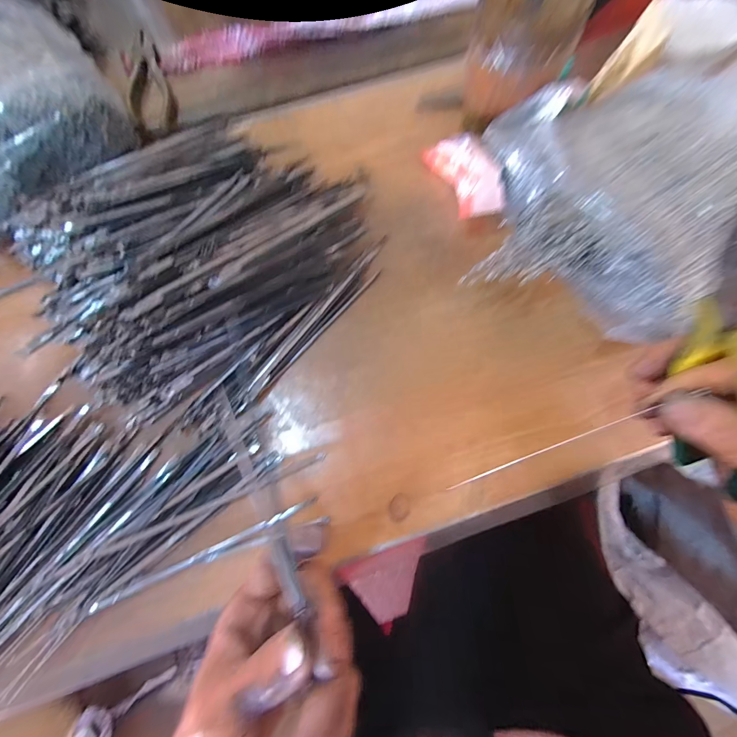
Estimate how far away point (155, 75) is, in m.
0.353
